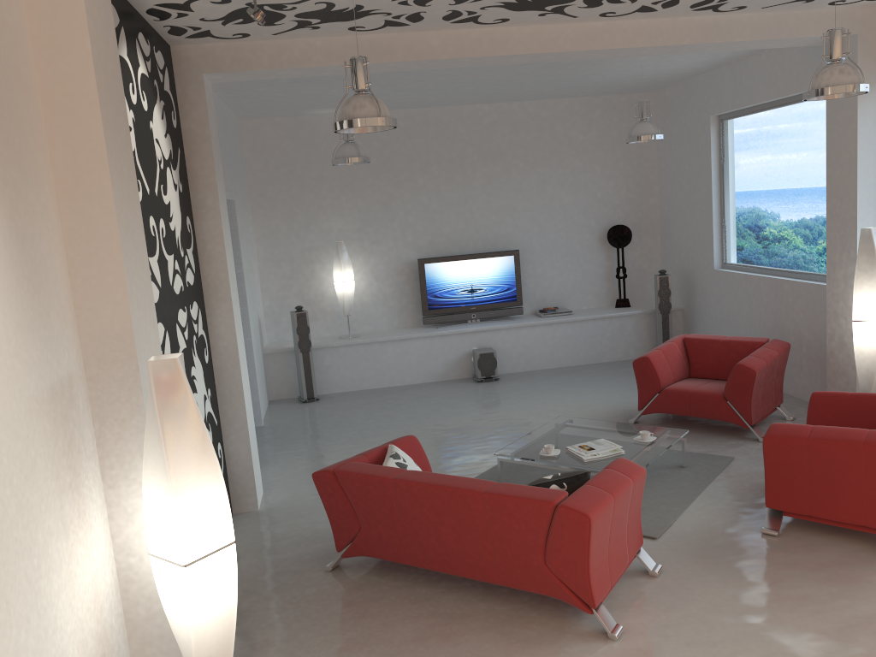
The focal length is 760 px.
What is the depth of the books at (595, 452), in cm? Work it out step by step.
Edge pixels: (566, 447), (624, 453)
Real size ≈ 44.6 cm
Size in the image = √((624 - 566)² + (453 - 447)²) = 58 px
Depth = focal length × real size / size in the image = 760 × 44.6 / 58 = 584.4 cm
